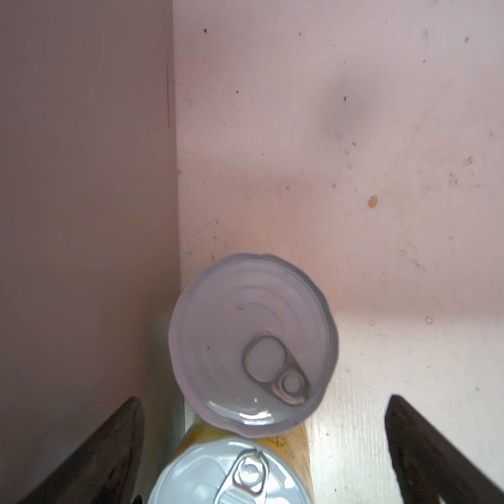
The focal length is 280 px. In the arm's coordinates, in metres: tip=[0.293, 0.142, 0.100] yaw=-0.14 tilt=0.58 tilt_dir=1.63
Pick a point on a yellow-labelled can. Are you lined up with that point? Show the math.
Yellow-labelled can: at (235, 476)
Going straight down, the gripper lands at: (265, 380)
Error right in the image ~ -0.013 m
Error up in the image ~ -0.038 m
Image right, in the arm's axes = (cos(yaw), sin(yaw)) = (cos(-0.14), sin(-0.14)) = (0.990, -0.140)
Image up, in the arm's axes = (-sin(yaw), cos(yaw)) = (0.140, 0.990)
Move = error right * image right + error up * image up = -0.013 * (0.990, -0.140) + (-0.038) * (0.140, 0.990) = (-0.018, -0.036) m
New position = tip + move = (0.293, 0.142) + (-0.018, -0.036) = (0.275, 0.106) m
Distance to move = sqrt((-0.018)**2 + (-0.036)**2) = 0.040 m
Lined up (within 0.02 m)? 0.040 >= 0.02, so no
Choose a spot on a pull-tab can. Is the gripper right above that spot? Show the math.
Pull-tab can: at (252, 345)
Going straight down, the gripper lands at: (265, 380)
Error right in the image ~ -0.005 m
Error up in the image ~ 0.014 m
Image right, in the arm's axes = (cos(yaw), sin(yaw)) = (cos(-0.14), sin(-0.14)) = (0.990, -0.140)
Image up, in the arm's axes = (-sin(yaw), cos(yaw)) = (0.140, 0.990)
Move = error right * image right + error up * image up = -0.005 * (0.990, -0.140) + 0.014 * (0.140, 0.990) = (-0.003, 0.015) m
New position = tip + move = (0.293, 0.142) + (-0.003, 0.015) = (0.290, 0.157) m
Distance to move = sqrt((-0.003)**2 + 0.015**2) = 0.015 m
Lined up (within 0.02 m)? 0.015 < 0.02, so yes
